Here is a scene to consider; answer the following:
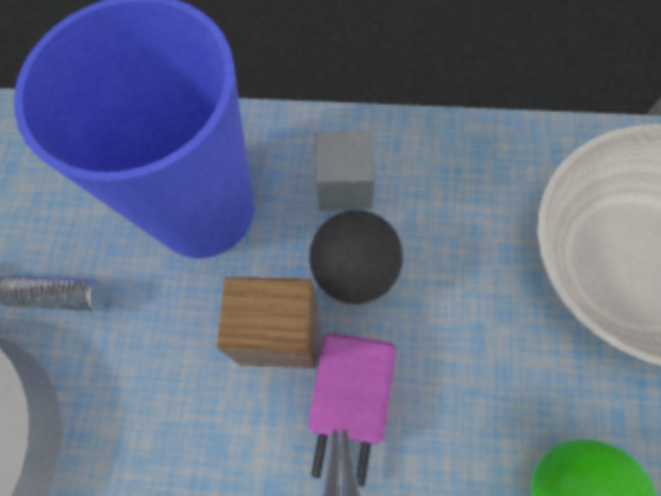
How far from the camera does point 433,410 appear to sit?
0.681ft

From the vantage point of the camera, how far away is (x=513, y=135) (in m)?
0.27

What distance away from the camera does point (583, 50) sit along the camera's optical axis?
2.172 feet

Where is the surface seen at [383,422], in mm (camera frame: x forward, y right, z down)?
(188, 22, 74)

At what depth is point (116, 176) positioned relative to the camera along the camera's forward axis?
0.16 m

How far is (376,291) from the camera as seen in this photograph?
203 mm

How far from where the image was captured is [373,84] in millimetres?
749

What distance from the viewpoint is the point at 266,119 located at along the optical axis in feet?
0.91

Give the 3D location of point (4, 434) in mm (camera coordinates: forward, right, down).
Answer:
(188, -138, 80)

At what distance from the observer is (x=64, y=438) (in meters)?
0.21
